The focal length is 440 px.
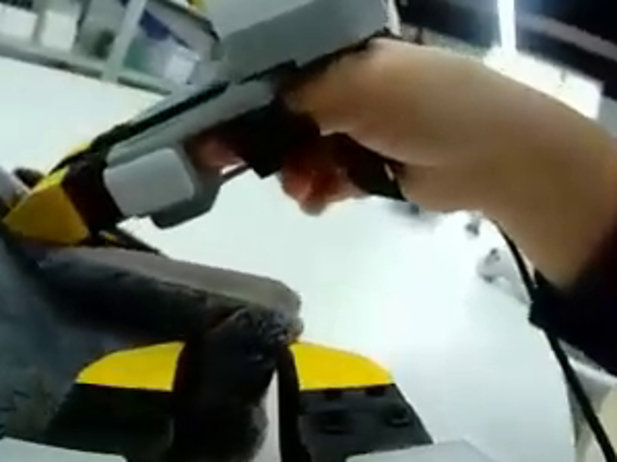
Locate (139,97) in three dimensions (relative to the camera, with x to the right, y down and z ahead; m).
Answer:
(-0.426, -0.332, 1.009)

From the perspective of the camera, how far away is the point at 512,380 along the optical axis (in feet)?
1.082

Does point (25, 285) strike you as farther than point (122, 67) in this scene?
No

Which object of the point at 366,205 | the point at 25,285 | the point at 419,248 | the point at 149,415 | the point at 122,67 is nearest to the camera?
the point at 149,415

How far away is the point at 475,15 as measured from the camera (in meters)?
4.698

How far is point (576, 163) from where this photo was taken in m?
0.137

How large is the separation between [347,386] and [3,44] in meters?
2.490

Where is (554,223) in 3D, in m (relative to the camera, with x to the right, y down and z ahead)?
(0.095, 0.002, 0.149)

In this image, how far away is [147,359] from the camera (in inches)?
3.85

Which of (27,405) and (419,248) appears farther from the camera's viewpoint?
(419,248)

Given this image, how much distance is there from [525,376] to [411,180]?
0.277 m

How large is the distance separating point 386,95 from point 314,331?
0.614 ft

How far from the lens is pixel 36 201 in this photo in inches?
5.83

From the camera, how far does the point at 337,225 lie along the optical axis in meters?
0.597

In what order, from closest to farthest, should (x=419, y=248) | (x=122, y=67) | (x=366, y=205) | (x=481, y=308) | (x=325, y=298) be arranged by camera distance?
(x=325, y=298) < (x=481, y=308) < (x=419, y=248) < (x=366, y=205) < (x=122, y=67)

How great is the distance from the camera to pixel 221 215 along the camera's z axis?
17.06 inches

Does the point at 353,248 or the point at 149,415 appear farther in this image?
the point at 353,248

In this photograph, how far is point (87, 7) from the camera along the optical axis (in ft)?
7.864

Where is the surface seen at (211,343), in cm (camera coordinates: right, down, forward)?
(-2.6, 3.2, 11.7)

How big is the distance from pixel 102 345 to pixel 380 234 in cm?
54.8

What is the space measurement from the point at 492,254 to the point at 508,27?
462.6 cm

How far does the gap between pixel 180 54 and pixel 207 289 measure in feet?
10.043

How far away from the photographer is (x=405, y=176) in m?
0.178
